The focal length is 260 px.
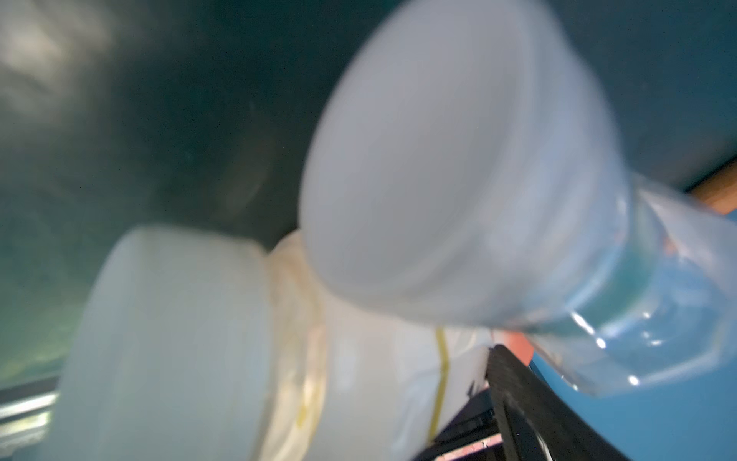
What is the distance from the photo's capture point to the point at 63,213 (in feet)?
0.172

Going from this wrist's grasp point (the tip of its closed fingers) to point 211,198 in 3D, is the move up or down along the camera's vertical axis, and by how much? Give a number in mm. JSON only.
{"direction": "up", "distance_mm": 54}

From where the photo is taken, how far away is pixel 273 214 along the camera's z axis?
2.82 inches

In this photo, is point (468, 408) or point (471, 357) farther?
point (468, 408)

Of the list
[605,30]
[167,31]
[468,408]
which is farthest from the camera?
[468,408]

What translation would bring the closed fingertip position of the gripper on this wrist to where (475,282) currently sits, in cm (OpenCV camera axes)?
(4.4, -2.4, 1.0)

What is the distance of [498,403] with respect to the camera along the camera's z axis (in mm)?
87

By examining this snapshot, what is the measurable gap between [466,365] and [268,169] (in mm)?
85

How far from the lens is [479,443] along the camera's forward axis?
15.4cm

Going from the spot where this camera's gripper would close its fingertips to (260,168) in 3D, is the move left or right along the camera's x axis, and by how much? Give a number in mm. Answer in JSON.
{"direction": "left", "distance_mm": 24}

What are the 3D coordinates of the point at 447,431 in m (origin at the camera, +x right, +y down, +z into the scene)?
(0.042, 0.111, 0.140)

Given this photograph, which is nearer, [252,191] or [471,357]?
[252,191]

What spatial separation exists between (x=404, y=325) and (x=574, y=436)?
0.143 ft

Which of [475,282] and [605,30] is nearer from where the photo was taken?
[605,30]

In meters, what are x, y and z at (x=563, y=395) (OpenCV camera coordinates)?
(0.226, 0.200, 0.302)

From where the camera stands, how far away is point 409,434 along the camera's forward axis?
0.074m

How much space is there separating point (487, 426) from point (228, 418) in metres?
0.173

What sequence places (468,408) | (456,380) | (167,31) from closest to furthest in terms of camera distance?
(167,31), (456,380), (468,408)

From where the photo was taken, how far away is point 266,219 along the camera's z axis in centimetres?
7.2

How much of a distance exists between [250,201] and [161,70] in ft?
0.102

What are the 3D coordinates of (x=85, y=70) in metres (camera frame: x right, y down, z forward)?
(-0.042, -0.019, 0.038)

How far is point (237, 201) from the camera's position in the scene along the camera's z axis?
0.064m

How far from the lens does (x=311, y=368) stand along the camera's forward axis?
2.52 inches

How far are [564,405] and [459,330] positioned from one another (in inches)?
1.19

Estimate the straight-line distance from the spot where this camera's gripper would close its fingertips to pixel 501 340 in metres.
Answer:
0.118

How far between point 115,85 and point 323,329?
62mm

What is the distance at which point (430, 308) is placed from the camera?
0.102 meters
